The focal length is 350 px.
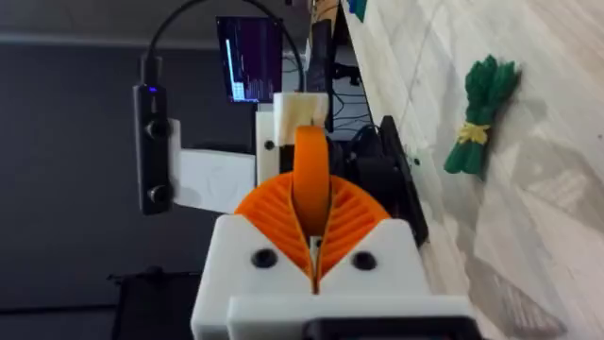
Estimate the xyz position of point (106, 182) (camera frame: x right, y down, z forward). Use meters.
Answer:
(-1.221, 0.109, 2.108)

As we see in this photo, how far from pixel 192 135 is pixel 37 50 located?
1293 mm

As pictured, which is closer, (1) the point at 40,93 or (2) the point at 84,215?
(2) the point at 84,215

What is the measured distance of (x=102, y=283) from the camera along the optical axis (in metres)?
1.88

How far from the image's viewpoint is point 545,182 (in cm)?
23.8

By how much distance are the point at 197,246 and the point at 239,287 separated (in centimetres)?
204.9

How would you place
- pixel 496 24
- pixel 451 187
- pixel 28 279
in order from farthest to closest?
pixel 28 279
pixel 451 187
pixel 496 24

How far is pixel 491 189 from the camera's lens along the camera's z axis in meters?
0.29

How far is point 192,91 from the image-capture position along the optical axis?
2.47 meters

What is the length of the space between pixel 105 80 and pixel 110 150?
22.00 inches

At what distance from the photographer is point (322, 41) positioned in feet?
3.21

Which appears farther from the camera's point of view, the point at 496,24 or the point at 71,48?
the point at 71,48

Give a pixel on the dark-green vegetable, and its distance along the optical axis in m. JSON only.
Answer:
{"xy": [481, 112], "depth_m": 0.284}

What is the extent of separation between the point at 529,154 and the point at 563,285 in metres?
0.09

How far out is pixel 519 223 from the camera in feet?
0.86

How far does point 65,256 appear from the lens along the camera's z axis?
190.9cm

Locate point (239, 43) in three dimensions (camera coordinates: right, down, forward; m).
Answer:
(-0.387, -0.702, 2.000)

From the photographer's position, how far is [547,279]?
23.7 centimetres
